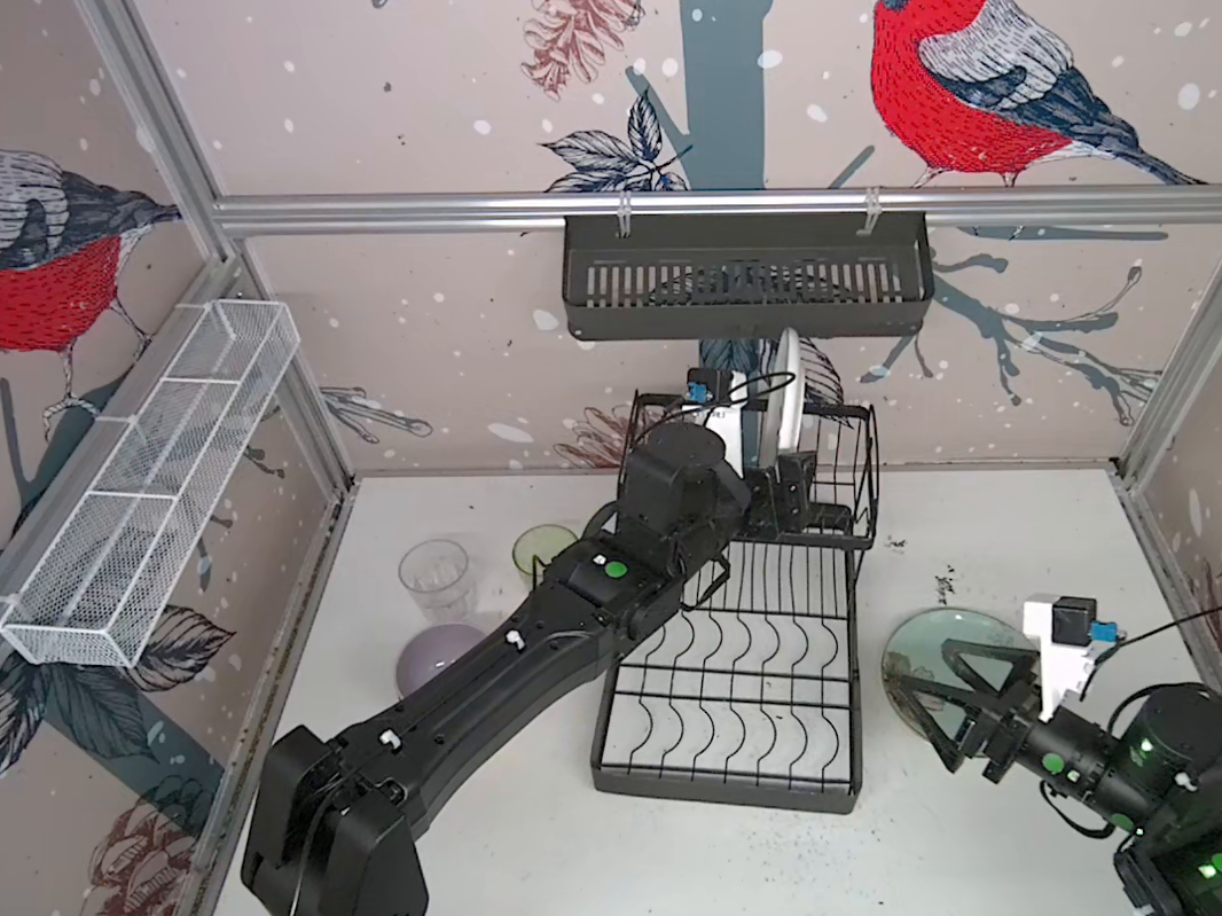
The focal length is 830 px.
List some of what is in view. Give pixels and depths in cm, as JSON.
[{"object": "clear glass tumbler", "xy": [435, 573], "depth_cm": 108.1}, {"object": "white wire mesh shelf", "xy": [111, 564], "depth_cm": 73.0}, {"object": "horizontal aluminium frame bar", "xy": [582, 204], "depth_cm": 93.9}]
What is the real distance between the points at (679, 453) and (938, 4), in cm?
58.7
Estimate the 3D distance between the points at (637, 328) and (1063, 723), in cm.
59.1
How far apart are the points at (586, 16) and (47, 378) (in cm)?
61.2
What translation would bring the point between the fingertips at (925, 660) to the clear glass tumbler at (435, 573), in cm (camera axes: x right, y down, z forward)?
-53.2, -6.0, 37.5
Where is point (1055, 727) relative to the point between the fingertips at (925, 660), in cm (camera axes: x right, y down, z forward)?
7.7, 4.0, -7.4
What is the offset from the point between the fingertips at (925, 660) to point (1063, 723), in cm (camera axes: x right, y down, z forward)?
8.4, 3.7, -7.3
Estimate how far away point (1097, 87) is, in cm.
88.1
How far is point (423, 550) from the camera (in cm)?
103.8
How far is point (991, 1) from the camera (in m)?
0.824
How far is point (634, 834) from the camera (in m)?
0.892
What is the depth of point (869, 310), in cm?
94.5
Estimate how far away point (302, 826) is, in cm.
48.9
